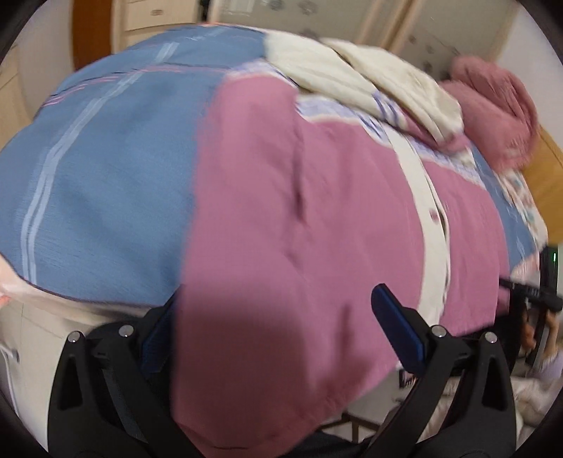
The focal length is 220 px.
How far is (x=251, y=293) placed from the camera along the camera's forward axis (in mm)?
97

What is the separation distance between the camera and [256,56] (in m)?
0.301

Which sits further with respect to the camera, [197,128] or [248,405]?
[197,128]

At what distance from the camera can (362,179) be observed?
0.548ft

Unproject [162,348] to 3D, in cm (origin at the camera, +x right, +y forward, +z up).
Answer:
(-4.7, 6.6, -4.9)

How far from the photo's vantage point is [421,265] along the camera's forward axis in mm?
151

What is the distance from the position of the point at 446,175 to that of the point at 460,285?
15.3 cm

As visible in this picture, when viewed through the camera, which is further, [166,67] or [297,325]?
[166,67]

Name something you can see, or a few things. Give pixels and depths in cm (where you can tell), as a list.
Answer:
- large pink garment (281, 218)
- blue bedcover (105, 148): 14.2 cm
- fuzzy pink garment (499, 105)
- cream garment (352, 70)

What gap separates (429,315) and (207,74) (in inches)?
14.03

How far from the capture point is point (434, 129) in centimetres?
24.3

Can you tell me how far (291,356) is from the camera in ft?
0.287

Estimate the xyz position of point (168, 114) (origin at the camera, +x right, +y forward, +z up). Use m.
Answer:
(-0.111, 0.172, 0.108)

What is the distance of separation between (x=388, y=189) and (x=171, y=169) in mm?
180

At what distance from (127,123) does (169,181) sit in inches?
3.92

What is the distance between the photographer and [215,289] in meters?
0.093

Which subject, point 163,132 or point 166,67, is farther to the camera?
point 166,67

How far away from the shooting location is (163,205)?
0.443 ft
